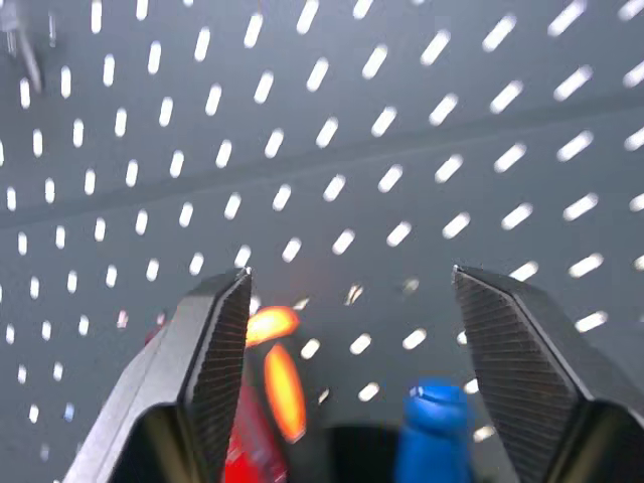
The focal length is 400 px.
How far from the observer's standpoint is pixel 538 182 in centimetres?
15.3

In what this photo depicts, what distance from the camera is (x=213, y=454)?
0.229 ft

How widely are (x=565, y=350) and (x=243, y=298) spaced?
0.216 feet

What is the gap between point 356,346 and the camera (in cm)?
16.5

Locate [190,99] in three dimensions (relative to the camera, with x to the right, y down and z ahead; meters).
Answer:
(-0.060, -0.066, 0.179)

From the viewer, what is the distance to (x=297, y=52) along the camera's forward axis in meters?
0.17

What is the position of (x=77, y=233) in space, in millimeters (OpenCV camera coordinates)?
(-117, -5, 189)

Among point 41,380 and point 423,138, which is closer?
point 423,138

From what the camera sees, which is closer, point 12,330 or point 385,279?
point 385,279

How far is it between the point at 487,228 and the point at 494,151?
3.1 cm

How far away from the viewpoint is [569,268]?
0.15 metres

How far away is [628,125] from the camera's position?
14.6 centimetres

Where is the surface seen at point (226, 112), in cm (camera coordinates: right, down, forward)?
(-4.2, -5.9, 17.7)

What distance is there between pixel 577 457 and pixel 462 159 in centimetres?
11.8

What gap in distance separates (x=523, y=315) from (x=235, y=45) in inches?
6.37

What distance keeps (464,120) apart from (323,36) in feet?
0.23

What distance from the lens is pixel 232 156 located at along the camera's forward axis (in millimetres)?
177

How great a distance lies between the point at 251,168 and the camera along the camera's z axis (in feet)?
0.57

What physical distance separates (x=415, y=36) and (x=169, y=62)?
110 mm

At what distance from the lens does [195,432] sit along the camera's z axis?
62mm
